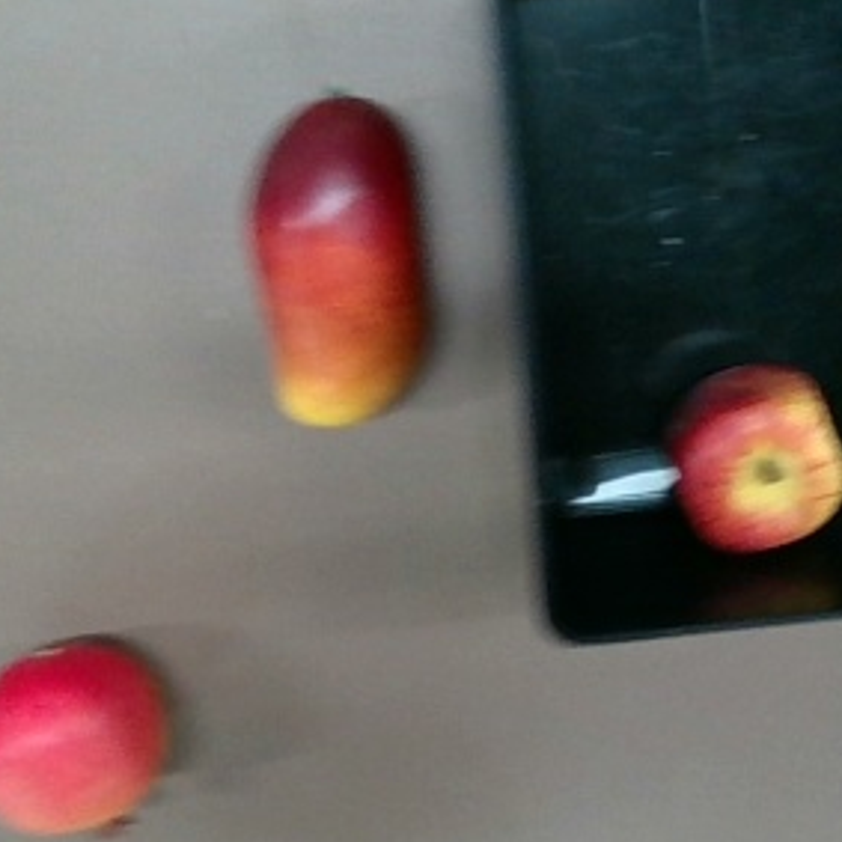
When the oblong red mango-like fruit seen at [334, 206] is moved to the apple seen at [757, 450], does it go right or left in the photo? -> right
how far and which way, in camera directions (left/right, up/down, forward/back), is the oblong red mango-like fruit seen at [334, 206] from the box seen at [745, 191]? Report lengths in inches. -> left by 6.0 in / down by 0.9 in / back by 2.4 in
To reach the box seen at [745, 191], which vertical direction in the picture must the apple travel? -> up
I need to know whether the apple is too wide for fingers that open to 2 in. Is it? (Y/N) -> Y
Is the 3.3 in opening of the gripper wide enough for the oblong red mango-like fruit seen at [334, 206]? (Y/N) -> Y
